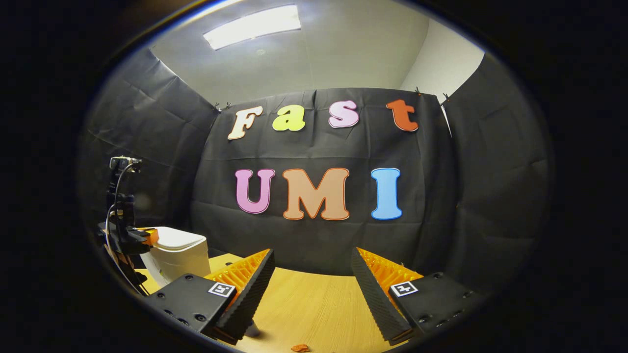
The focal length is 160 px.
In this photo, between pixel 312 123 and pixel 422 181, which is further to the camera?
pixel 312 123

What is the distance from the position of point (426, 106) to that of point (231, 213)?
147.6 centimetres

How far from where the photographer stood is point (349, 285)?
595mm

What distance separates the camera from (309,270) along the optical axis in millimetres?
760

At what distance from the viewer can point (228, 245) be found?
0.899 meters

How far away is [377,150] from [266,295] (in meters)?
0.920

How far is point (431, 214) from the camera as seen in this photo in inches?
24.99

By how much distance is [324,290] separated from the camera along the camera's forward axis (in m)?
0.559

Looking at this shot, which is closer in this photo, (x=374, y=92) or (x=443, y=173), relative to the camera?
(x=443, y=173)

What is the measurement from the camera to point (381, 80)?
1.693m

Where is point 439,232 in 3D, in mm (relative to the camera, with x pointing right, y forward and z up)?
(682, 606, -240)

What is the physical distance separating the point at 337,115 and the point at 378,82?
1858 mm

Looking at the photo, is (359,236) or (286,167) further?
(286,167)

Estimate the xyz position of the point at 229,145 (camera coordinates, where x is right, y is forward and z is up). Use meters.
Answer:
(-0.551, 1.010, 0.373)

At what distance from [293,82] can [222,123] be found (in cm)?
156.3

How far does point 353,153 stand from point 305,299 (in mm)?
798

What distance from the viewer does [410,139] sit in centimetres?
72.7

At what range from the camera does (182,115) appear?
0.791m

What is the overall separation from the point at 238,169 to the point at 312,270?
80.2 centimetres

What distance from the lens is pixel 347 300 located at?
1.538 ft

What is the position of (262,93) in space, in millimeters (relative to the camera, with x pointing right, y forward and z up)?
(-749, 2136, 1828)
